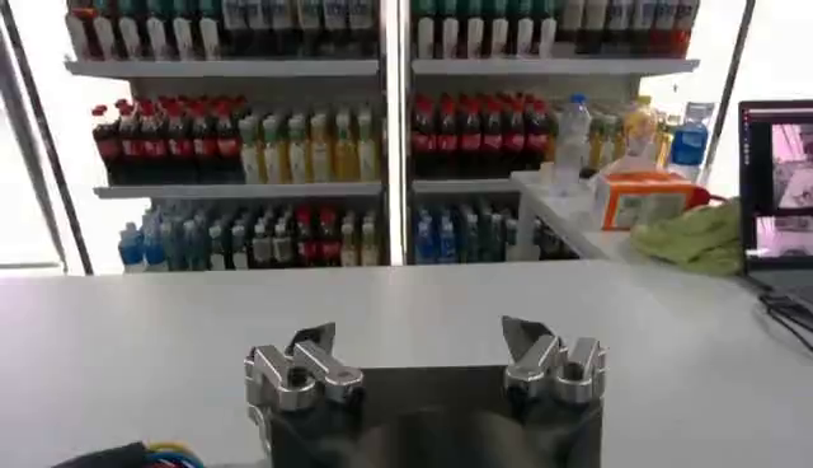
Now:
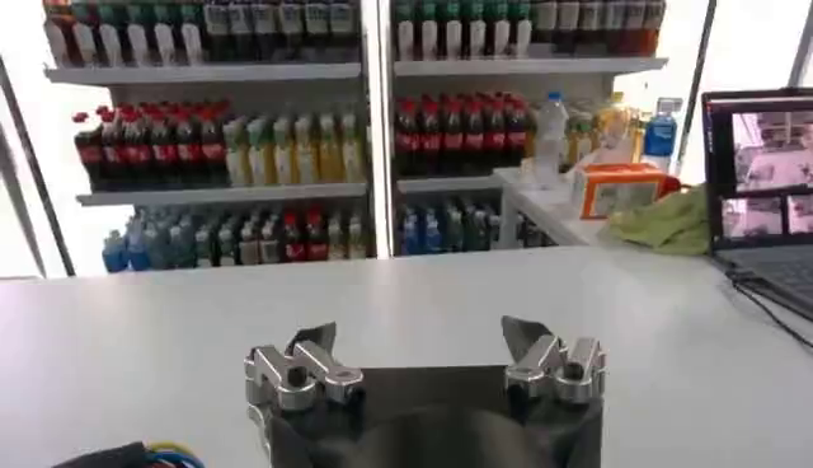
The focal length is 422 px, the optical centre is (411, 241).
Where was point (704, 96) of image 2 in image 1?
[742, 104]
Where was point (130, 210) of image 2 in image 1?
[146, 203]
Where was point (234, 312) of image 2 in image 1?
[237, 320]
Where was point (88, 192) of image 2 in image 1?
[105, 185]
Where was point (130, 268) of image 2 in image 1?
[144, 263]
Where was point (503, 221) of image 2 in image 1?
[520, 226]
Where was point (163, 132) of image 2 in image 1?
[179, 127]
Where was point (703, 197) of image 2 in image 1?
[736, 213]
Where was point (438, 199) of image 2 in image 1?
[455, 200]
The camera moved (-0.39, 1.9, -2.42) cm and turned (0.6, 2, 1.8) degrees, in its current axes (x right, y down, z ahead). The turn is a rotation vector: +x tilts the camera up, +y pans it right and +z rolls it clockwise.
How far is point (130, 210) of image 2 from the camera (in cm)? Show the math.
In image 1: (146, 203)
Lens distortion: small
Corrected for the turn = (146, 203) rotated by (-0.6, -2, -1.8) degrees = (124, 215)
Parallax in x = 124 - 130 = -6 px, too small to triangulate
Estimated depth ≈ 196.6 cm
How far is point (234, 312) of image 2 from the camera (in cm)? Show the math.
In image 1: (237, 320)
Lens distortion: small
Corrected for the turn = (237, 320) rotated by (-0.6, -2, -1.8) degrees = (222, 332)
Parallax in y = 332 - 312 = 20 px
Pixels from centre = 332 - 241 = 91 px
Depth = (focal length · move down - pixels from centre · move ahead) / parallax = (422 · 1.9 - 91 · (-2.42)) / 20 = (801.8 - (-220.22)) / 20 = 1022.02 / 20 = 51.1 cm
